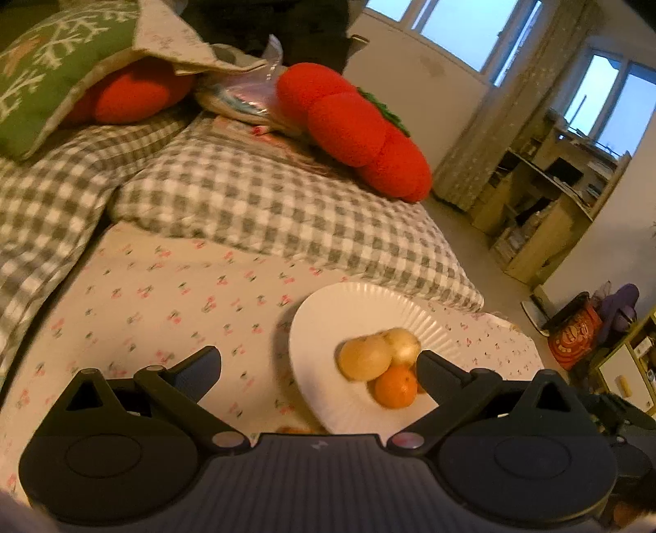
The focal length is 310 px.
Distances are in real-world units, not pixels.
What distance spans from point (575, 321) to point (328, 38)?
67.54 inches

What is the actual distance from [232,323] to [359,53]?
7.056 ft

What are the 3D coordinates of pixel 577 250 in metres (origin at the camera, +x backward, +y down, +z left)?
(-1.442, -0.195, -1.680)

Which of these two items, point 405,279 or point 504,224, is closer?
point 405,279

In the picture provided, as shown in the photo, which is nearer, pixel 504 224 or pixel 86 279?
pixel 86 279

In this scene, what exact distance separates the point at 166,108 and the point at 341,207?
408 millimetres

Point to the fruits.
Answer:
(365,357)

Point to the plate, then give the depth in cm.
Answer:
(328,312), 31.3 cm

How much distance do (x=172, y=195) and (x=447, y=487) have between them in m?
0.36

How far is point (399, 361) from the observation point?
294mm

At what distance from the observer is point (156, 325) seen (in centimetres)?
25.5

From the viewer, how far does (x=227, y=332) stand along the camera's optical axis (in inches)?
11.22

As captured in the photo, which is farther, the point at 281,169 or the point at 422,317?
the point at 281,169

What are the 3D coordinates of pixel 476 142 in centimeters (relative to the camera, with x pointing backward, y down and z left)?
(-184.4, -100.2, -114.7)

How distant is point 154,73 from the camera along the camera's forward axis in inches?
13.74

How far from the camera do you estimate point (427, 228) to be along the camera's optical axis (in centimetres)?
50.4

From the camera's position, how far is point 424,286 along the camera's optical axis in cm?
45.9

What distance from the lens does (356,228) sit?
0.41 metres

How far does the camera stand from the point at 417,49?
64.07 inches
